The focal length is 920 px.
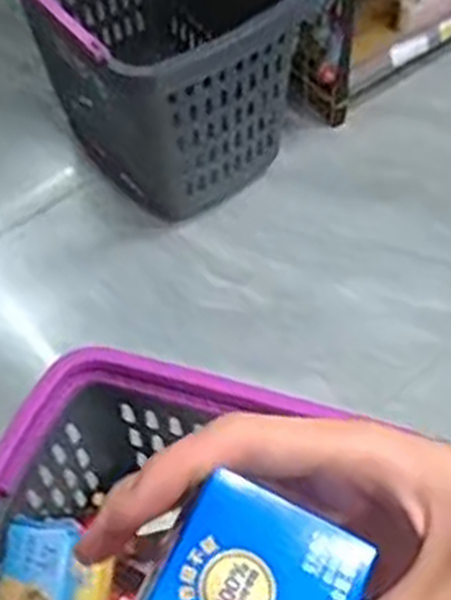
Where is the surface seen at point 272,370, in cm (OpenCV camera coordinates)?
(9.3, 14.0, 182.0)

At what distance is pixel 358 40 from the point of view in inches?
80.66

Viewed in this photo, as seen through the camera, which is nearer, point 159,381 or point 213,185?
point 159,381

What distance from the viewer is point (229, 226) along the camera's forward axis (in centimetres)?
196.7

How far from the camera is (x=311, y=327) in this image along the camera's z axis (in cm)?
182.7

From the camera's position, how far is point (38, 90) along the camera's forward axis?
2.21 meters

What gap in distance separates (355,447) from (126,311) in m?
1.62

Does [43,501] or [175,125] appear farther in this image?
[175,125]

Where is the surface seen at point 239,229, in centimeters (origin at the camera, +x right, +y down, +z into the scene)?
(3.0, -14.7, 195.5)

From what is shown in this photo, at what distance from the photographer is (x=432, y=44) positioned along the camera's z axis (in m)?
2.13

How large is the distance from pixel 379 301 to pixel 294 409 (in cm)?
69.6

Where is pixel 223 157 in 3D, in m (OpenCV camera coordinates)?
(-0.004, -0.276, 1.816)

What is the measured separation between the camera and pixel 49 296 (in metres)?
1.94

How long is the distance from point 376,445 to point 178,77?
141.9 cm

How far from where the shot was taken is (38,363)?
187.1 cm

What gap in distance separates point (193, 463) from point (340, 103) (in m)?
1.85

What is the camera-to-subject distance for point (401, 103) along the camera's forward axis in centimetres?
209.6

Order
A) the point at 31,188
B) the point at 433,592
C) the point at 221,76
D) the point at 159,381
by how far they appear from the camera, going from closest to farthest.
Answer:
the point at 433,592, the point at 159,381, the point at 221,76, the point at 31,188

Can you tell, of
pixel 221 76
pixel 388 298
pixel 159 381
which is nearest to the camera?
pixel 159 381

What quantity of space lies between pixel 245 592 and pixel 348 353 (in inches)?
61.90

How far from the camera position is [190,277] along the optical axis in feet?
6.17

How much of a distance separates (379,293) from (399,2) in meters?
0.64
